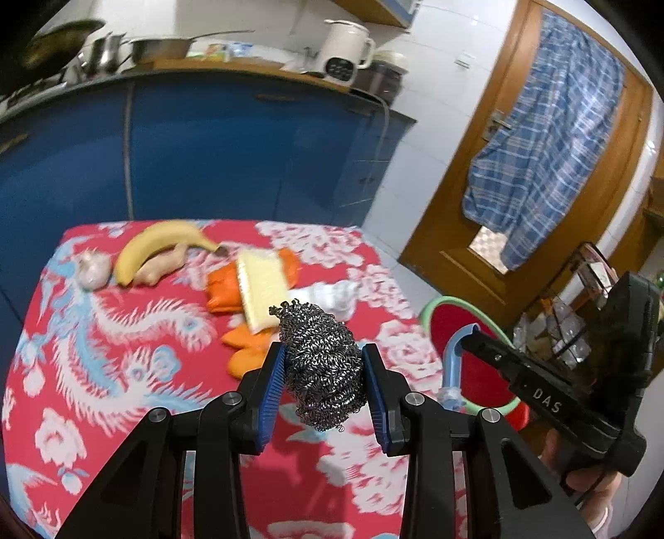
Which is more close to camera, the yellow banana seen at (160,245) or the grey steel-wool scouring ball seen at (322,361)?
That's the grey steel-wool scouring ball.

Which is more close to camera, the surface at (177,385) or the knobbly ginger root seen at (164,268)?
That's the surface at (177,385).

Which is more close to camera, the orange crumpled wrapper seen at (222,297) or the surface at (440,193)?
That's the orange crumpled wrapper seen at (222,297).

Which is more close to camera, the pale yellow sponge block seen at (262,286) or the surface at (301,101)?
That's the pale yellow sponge block seen at (262,286).

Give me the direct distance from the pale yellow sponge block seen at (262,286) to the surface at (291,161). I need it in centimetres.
Roughly 60.3 centimetres in a straight line.

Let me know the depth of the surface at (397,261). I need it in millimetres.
I'd estimate 1497 millimetres.

